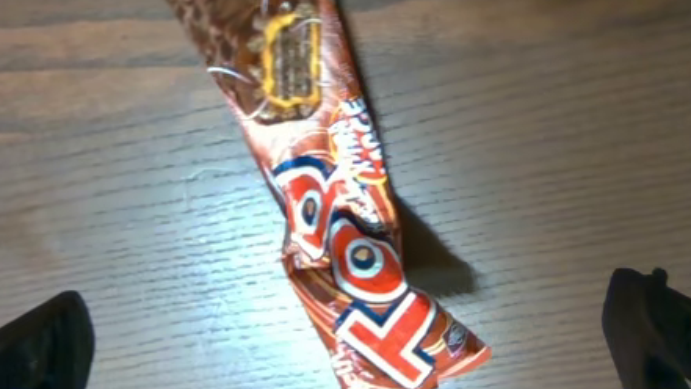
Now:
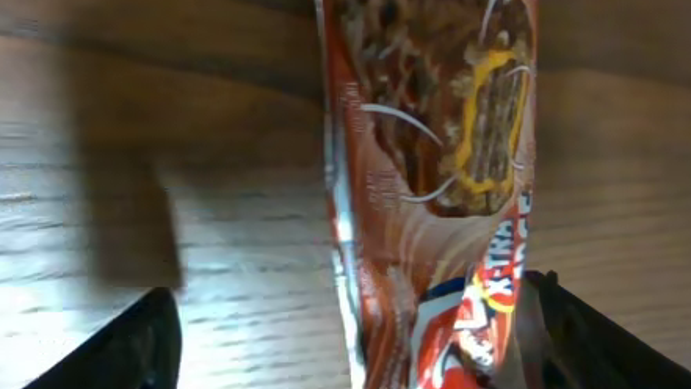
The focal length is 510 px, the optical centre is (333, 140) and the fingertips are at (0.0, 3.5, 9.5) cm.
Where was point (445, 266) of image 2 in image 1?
[278, 156]
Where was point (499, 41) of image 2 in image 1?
[281, 9]
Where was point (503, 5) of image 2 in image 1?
out of view
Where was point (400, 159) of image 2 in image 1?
[233, 95]
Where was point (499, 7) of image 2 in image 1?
out of view
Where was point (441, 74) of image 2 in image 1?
[238, 41]
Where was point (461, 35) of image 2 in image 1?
[247, 14]
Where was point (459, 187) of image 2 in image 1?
[272, 105]
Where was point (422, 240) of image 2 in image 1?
[260, 142]
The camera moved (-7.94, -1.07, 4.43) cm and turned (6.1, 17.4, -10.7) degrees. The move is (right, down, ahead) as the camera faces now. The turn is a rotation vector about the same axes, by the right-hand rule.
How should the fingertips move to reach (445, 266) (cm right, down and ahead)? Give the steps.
In image 1: (278, 156)
Lens distortion: small
Without the rotation = (278, 156) rotated by (-6.1, -17.4, 10.7) degrees = (103, 188)
Disparity in x = 103 - 445 = -342 px
Pixels from centre = 103 - 333 = -230 px
Depth = (focal length · move right - pixels from centre · move ahead) / disparity = (510 · (-7.94) - (-230) · 4.43) / (-342) = (-4049.4 - (-1018.9)) / (-342) = -3030.5 / (-342) = 8.9 cm
Right of the camera = (x - centre x) · depth / focal length = (445 - 333) · 8.9 / 510 = 2.0 cm
Down from the camera = (y - centre y) · depth / focal length = (266 - 140) · 8.9 / 510 = 2.2 cm
From the fingertips = (right, down, depth) - fingertips = (2.0, 2.2, 8.9) - (0.0, 3.5, 9.5) = (2.0, -1.3, -0.6) cm
Between the fingers? maybe
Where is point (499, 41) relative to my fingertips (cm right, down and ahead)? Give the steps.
In image 1: (281, 9)
Lens distortion: small
Without the rotation = (281, 9) rotated by (-6.1, -17.4, 10.7) degrees = (141, 36)
Disparity in x = 141 - 499 = -358 px
Pixels from centre = 141 - 333 = -192 px
Depth = (focal length · move right - pixels from centre · move ahead) / disparity = (510 · (-7.94) - (-192) · 4.43) / (-358) = (-4049.4 - (-850.56)) / (-358) = -3198.84 / (-358) = 8.9 cm
Right of the camera = (x - centre x) · depth / focal length = (499 - 333) · 8.9 / 510 = 2.9 cm
Down from the camera = (y - centre y) · depth / focal length = (41 - 140) · 8.9 / 510 = -1.7 cm
From the fingertips = (right, down, depth) - fingertips = (2.9, -1.7, 8.9) - (0.0, 3.5, 9.5) = (2.9, -5.2, -0.6) cm
Between the fingers? no
